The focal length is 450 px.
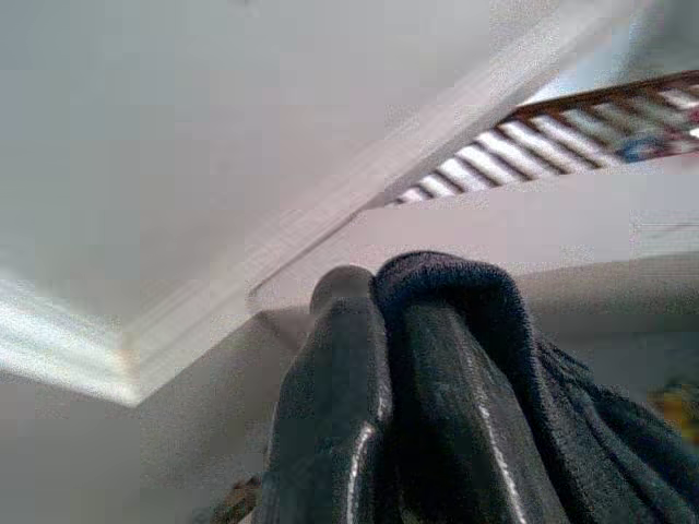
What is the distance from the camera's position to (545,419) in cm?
6.9

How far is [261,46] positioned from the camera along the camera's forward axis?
2.765ft

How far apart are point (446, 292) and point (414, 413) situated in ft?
0.072

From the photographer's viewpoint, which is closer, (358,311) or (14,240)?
(358,311)

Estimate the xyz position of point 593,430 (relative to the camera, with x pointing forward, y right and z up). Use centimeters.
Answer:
(7.2, 3.9, -2.8)

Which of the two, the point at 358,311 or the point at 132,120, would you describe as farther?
the point at 132,120

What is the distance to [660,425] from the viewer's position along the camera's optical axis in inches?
3.32

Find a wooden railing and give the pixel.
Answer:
(612, 120)

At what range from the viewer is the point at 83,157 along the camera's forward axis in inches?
32.70

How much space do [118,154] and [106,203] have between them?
0.332 feet

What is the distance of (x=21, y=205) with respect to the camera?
823 millimetres

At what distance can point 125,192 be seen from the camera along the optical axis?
2.863ft

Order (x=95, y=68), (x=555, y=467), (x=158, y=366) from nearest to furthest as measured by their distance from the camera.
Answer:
(x=555, y=467)
(x=95, y=68)
(x=158, y=366)

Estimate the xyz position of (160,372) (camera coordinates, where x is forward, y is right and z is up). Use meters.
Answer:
(1.081, -0.471, -0.277)

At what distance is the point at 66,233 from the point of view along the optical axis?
869 millimetres

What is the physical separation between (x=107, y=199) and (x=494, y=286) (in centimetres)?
94.8

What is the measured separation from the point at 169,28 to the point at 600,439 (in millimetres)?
943

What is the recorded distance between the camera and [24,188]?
0.817 meters
